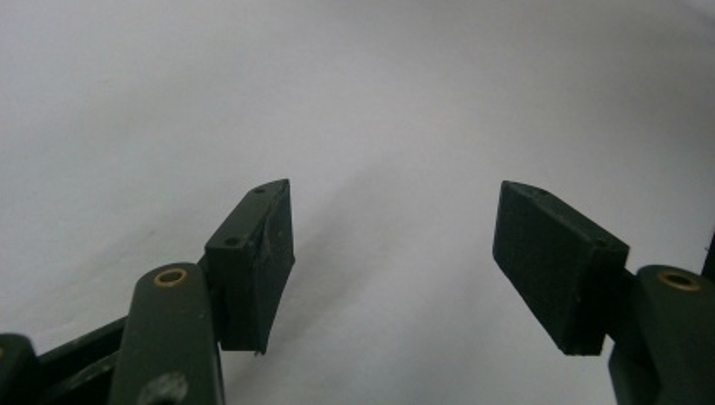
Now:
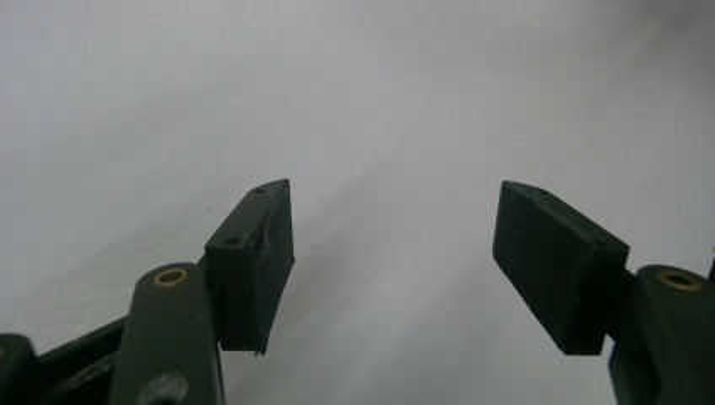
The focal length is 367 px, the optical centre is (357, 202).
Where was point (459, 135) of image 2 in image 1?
[435, 135]
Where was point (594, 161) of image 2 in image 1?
[581, 157]
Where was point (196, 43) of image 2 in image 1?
[141, 42]
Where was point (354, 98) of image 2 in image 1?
[320, 98]
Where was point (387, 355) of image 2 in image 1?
[354, 384]
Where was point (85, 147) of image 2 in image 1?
[10, 166]
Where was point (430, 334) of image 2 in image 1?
[402, 359]
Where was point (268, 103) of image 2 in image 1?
[223, 108]
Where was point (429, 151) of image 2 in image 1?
[402, 154]
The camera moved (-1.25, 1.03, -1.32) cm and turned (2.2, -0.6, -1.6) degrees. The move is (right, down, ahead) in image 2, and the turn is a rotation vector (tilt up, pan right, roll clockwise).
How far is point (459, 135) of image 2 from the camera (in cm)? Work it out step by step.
In image 1: (435, 135)
Lens distortion: small
Without the rotation = (435, 135) rotated by (-2.2, 0.6, 1.6) degrees = (440, 152)
Disparity in x = 440 - 459 = -19 px
Pixels from centre = 440 - 357 = 83 px
Depth = (focal length * move right - pixels from centre * move ahead) / disparity = (367 * (-1.25) - 83 * (-1.32)) / (-19) = (-458.75 - (-109.56)) / (-19) = -349.19 / (-19) = 18.4 cm
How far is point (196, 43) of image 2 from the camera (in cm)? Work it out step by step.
In image 1: (141, 42)
Lens distortion: small
Without the rotation = (141, 42) rotated by (-2.2, 0.6, 1.6) degrees = (154, 54)
Disparity in x = 154 - 196 = -42 px
Pixels from centre = 154 - 357 = -203 px
Depth = (focal length * move right - pixels from centre * move ahead) / disparity = (367 * (-1.25) - (-203) * (-1.32)) / (-42) = (-458.75 - 267.96) / (-42) = -726.71 / (-42) = 17.3 cm
